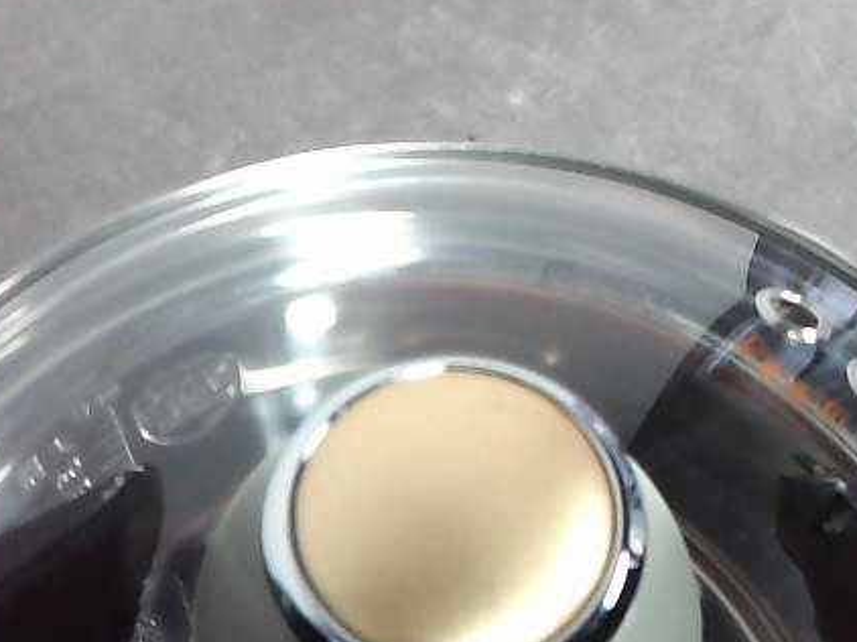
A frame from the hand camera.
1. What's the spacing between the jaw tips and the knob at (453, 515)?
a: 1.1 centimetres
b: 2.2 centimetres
b
